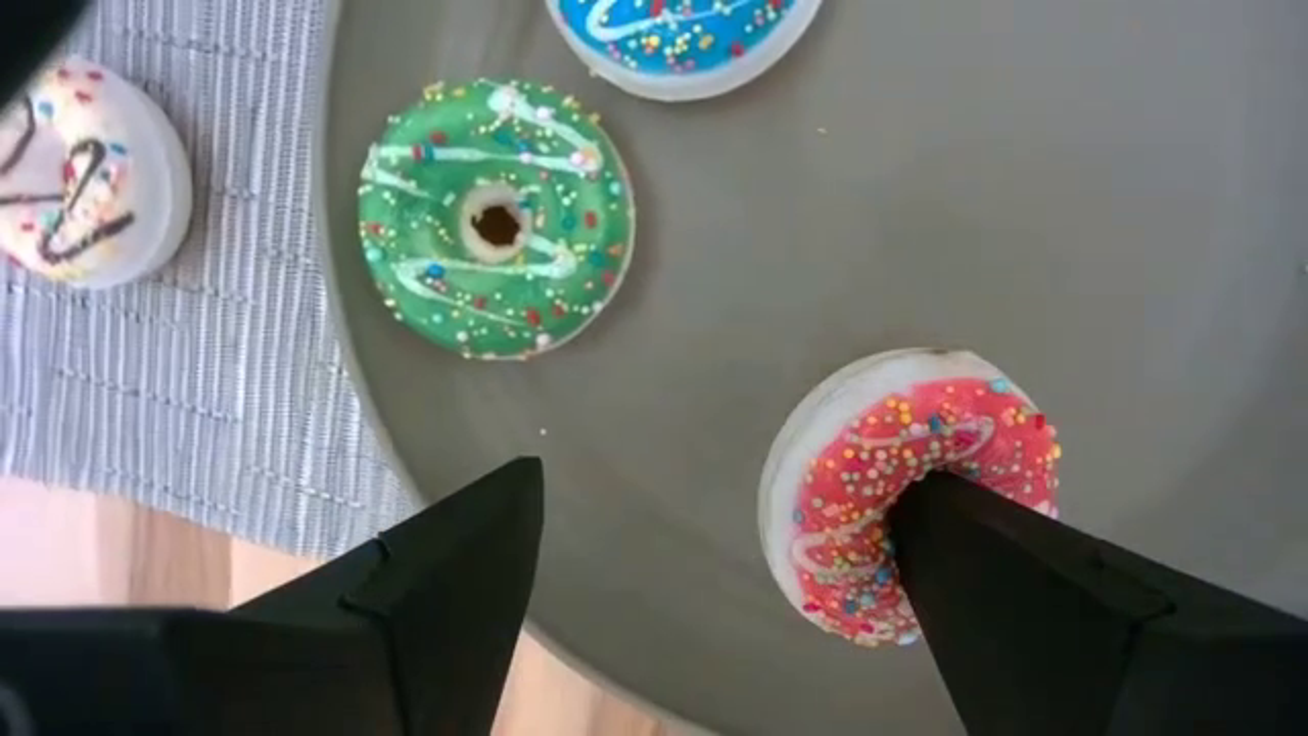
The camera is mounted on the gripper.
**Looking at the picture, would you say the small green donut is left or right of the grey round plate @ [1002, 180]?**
left

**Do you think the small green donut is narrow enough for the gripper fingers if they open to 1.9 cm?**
no

